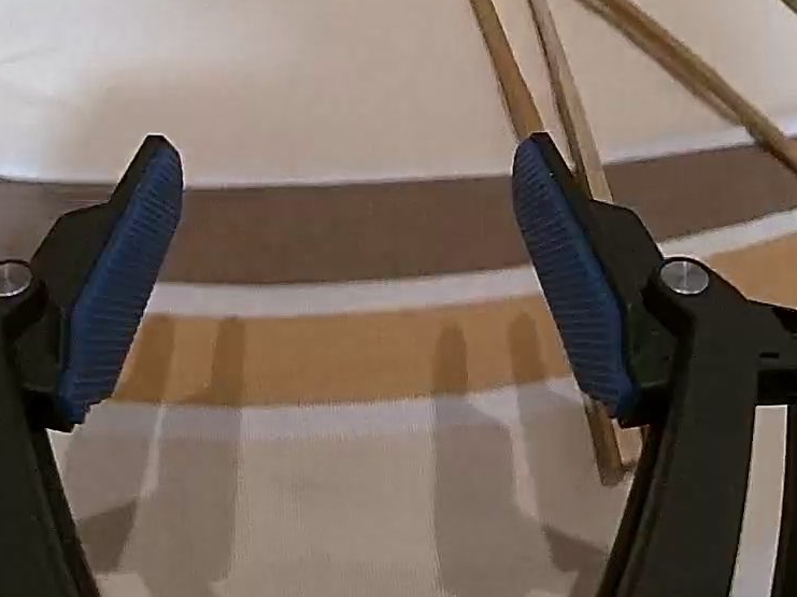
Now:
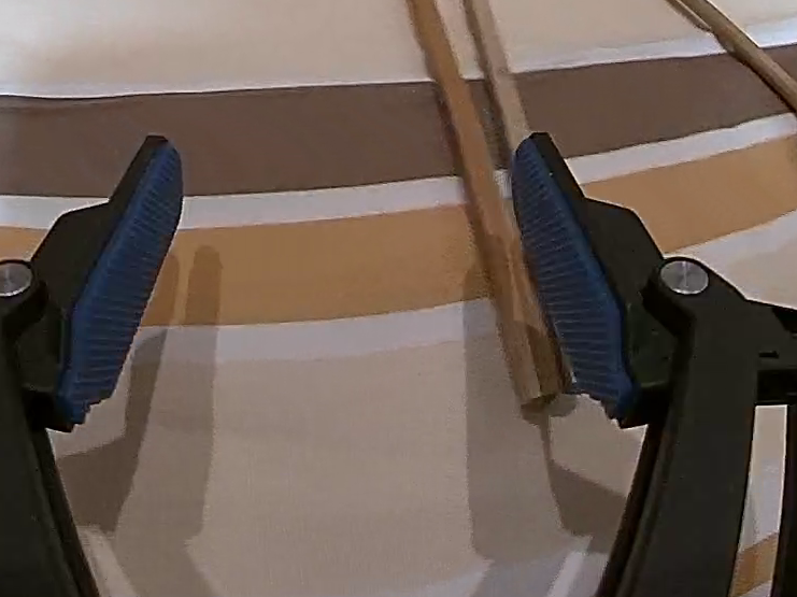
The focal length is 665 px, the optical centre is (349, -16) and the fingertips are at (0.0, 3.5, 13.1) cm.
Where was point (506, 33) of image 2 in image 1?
[594, 123]
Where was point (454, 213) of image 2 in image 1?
[517, 304]
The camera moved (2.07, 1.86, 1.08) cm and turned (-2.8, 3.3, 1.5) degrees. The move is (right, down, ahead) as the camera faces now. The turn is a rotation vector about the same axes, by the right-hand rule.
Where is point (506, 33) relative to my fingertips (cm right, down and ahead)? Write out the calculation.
In image 1: (594, 123)
Lens distortion: too large to triangulate
Estimated depth: about 20.2 cm
Right of the camera = (x - centre x) * depth / focal length = (506 - 349) * 20.2 / 665 = 4.8 cm
Down from the camera = (y - centre y) * depth / focal length = (33 - (-16)) * 20.2 / 665 = 1.5 cm
From the fingertips = (right, down, depth) - fingertips = (4.8, 1.5, 20.2) - (0.0, 3.5, 13.1) = (4.8, -2.0, 7.1) cm
Would the fingertips close on that exact spot? no
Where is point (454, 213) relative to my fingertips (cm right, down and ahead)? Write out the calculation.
In image 1: (517, 304)
Lens distortion: too large to triangulate
Estimated depth: about 15.0 cm
Right of the camera: about 2.5 cm
Down from the camera: about 5.4 cm
From the fingertips = (right, down, depth) - fingertips = (2.5, 5.4, 15.0) - (0.0, 3.5, 13.1) = (2.5, 1.9, 1.9) cm
Would the fingertips close on that exact spot? no
